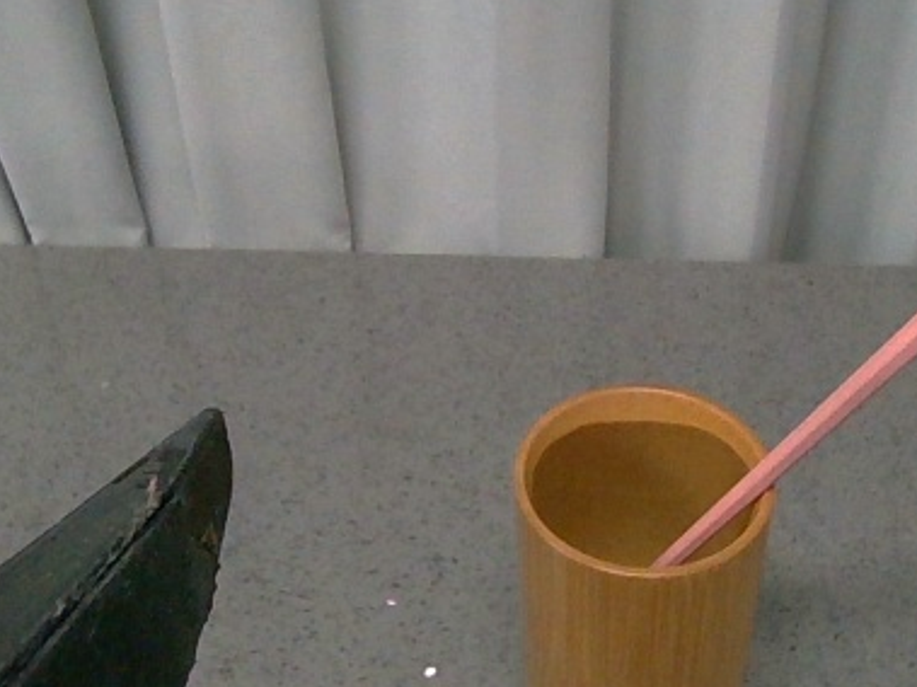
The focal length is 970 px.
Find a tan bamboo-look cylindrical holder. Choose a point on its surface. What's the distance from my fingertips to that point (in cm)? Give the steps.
Where the fingertips would meet: pixel (604, 436), depth ~ 10.0 cm
Tan bamboo-look cylindrical holder: pixel (637, 649), depth ~ 29.1 cm
Ahead = object depth - fingertip depth = 29.1 - 10.0 = 19.1 cm
Right of the fingertips ~ 2.5 cm
Down from the fingertips ~ 10.8 cm
Distance = sqrt(ahead**2 + right**2 + down**2) = sqrt(19.1**2 + 2.5**2 + 10.8**2) = 22.1 cm
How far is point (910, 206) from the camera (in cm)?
64.0
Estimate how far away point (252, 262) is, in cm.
63.5
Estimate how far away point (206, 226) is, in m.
0.646
